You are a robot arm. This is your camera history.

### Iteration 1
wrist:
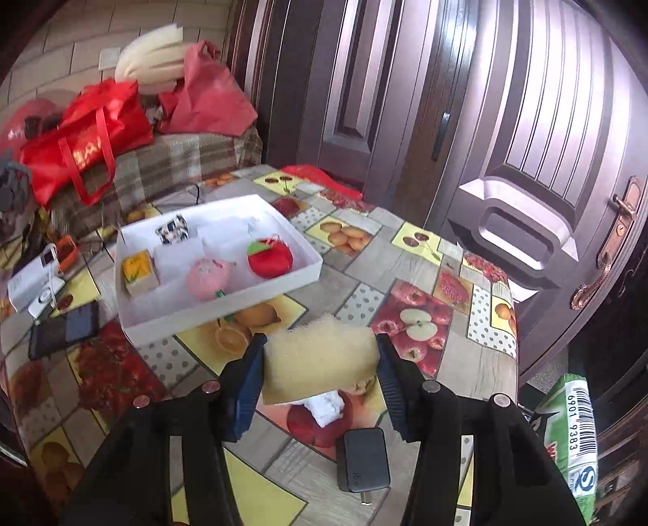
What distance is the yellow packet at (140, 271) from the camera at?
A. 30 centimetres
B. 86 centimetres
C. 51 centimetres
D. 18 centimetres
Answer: A
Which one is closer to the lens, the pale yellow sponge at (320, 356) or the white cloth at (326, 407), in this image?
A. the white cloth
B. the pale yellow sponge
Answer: B
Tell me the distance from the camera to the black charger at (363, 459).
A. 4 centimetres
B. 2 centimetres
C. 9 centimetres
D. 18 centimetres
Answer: D
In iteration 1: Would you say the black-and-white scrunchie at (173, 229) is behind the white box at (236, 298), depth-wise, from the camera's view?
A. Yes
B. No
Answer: A

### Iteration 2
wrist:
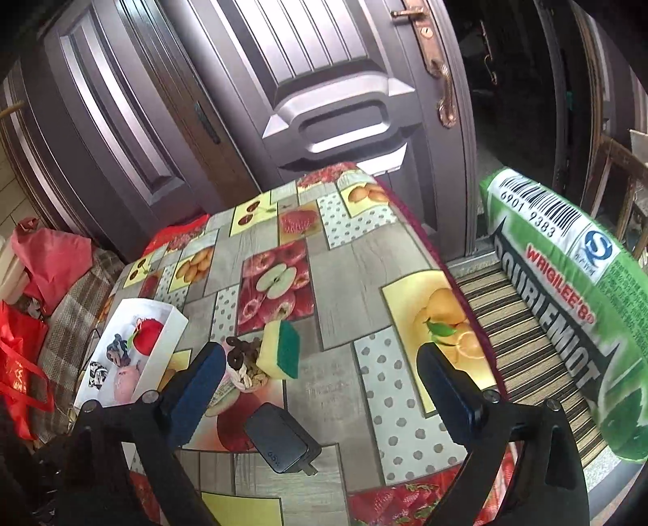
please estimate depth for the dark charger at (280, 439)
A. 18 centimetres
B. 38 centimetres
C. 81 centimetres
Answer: A
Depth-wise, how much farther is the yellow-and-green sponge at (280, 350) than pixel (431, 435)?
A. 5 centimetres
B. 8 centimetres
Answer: B
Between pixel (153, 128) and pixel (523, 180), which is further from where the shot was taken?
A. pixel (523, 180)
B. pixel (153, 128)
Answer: B
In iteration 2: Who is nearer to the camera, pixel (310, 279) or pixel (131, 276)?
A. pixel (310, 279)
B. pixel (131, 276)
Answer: A
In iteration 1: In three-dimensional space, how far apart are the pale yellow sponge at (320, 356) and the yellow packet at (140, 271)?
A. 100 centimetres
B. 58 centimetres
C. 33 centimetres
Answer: C

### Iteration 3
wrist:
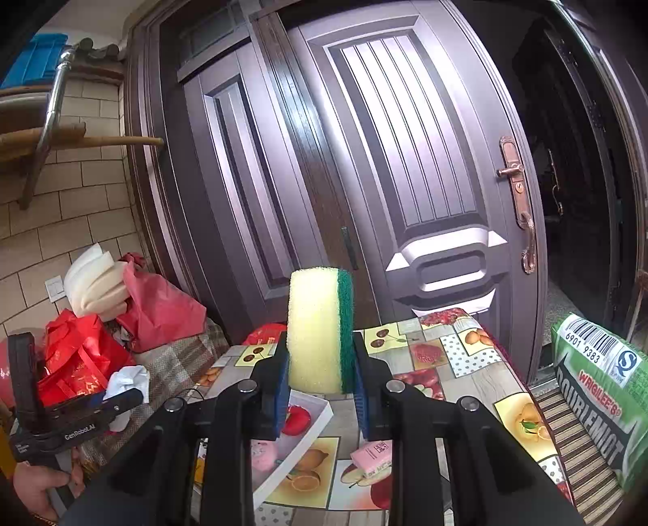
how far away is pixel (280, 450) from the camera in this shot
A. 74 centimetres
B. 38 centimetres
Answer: B
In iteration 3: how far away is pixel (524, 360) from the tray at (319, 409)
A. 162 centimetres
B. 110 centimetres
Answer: B

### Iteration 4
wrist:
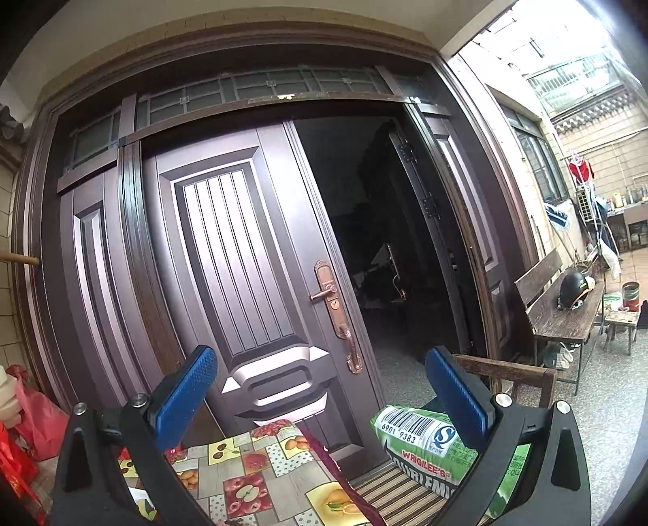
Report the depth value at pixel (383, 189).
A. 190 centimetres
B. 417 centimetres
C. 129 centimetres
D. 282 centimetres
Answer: A
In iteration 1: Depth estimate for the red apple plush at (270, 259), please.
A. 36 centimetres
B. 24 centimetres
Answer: A
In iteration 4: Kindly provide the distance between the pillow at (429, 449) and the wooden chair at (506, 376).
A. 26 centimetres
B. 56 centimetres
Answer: A
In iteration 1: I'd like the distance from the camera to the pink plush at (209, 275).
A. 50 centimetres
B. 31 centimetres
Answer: B
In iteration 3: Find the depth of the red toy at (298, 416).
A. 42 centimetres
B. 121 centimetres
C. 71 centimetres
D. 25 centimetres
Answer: A
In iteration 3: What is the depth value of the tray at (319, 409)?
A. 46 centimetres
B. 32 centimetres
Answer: A
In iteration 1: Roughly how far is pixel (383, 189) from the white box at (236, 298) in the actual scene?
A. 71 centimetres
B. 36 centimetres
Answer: A
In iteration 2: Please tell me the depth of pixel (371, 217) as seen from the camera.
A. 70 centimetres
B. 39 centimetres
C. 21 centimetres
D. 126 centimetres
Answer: B
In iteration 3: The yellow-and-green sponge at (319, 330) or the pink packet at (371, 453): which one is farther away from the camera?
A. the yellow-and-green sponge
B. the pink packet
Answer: B
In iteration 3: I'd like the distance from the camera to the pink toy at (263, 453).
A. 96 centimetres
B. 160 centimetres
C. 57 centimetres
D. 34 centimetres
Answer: D
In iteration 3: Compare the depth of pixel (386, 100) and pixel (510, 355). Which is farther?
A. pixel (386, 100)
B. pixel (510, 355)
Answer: B
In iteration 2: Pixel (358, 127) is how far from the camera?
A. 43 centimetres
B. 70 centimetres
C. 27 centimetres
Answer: B
